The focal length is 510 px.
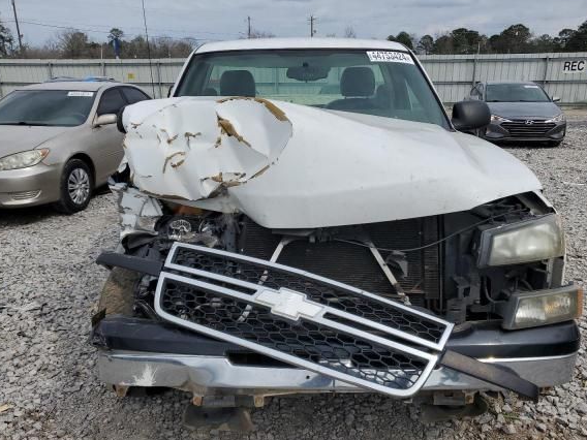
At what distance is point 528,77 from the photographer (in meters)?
22.6

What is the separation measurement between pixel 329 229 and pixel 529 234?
0.83m

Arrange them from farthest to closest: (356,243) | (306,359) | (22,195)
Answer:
(22,195) > (356,243) > (306,359)

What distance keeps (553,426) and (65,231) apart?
205 inches

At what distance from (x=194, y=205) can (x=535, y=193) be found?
1.53m

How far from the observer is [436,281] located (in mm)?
2258

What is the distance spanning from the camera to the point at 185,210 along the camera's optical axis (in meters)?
2.53

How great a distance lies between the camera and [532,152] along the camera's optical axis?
11.0m

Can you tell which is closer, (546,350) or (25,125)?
(546,350)

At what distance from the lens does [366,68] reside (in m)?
3.66

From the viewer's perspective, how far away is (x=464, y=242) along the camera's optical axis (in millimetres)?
2275

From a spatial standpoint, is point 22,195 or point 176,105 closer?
point 176,105

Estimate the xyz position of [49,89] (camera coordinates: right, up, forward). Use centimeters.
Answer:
(-354, 189, 756)

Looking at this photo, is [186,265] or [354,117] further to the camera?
[354,117]

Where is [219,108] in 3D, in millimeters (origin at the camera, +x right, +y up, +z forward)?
(-337, 507, 2366)

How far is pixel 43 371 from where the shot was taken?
10.1 ft

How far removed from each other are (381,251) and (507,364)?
685 millimetres

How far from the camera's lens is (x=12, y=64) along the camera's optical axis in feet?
78.0

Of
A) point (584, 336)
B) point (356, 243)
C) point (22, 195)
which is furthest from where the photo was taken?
point (22, 195)

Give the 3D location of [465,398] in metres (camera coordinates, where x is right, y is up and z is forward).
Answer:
(0.68, -0.70, 1.99)

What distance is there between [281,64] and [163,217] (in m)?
1.72

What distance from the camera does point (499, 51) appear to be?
1701 inches

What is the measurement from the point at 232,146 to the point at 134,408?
1.49 m
